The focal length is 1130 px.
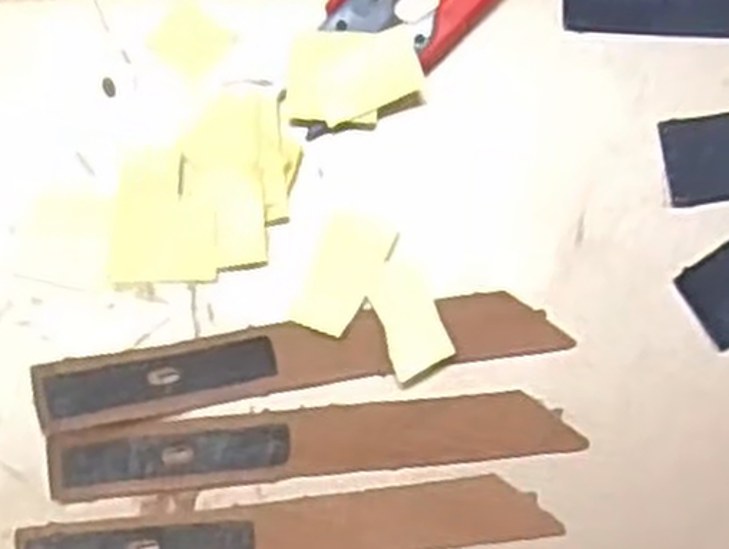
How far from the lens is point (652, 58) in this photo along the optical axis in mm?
299

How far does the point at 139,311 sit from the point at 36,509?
53 mm

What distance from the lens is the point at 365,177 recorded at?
294mm

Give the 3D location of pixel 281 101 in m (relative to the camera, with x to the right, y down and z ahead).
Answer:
(-0.020, -0.044, 0.296)

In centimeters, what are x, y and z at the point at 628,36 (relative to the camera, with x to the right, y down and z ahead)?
(7.0, -6.3, 30.0)

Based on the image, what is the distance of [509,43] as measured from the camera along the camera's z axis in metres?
0.30

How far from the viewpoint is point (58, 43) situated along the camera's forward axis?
11.82 inches

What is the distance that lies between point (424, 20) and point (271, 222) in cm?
6.5

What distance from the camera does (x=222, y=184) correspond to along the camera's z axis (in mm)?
290

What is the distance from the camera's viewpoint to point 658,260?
0.29 m

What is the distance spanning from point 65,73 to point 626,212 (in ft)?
0.48

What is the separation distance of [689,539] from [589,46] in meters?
0.13

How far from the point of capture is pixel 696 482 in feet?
0.91

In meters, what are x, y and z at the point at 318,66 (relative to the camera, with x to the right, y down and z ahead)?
(-0.011, -0.052, 0.295)

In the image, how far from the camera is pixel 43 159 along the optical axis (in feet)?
0.97

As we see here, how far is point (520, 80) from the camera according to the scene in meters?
0.30

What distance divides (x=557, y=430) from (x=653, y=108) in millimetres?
89

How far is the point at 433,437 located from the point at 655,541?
0.06 meters
